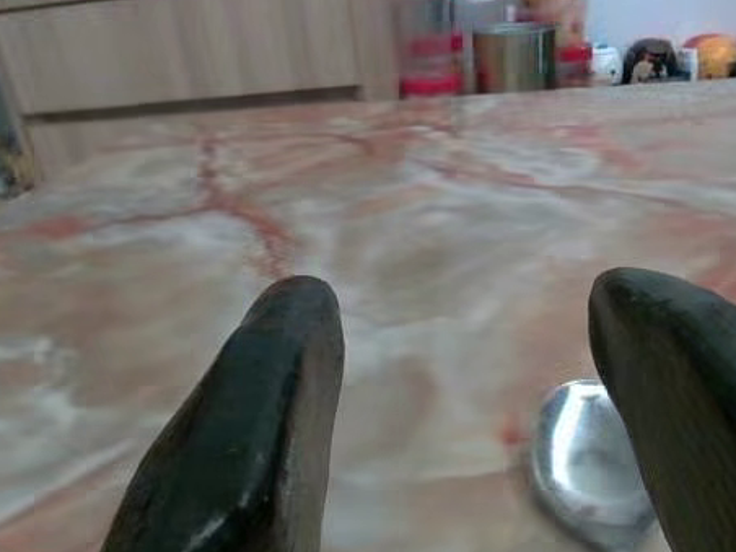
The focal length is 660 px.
Looking at the silver spoon at (591, 460) and pixel (61, 162), the camera sits closer to the silver spoon at (591, 460).
The silver spoon at (591, 460) and pixel (344, 139) sit about 46.1 centimetres from each other.
Going straight from pixel (551, 235) to pixel (380, 326) covers 12.6 centimetres.
Relative to the camera, pixel (551, 235) sits at a depth of 36.4 centimetres.
Measured in 3D, the distance from pixel (61, 162) to pixel (272, 162) is 57.2 centimetres.
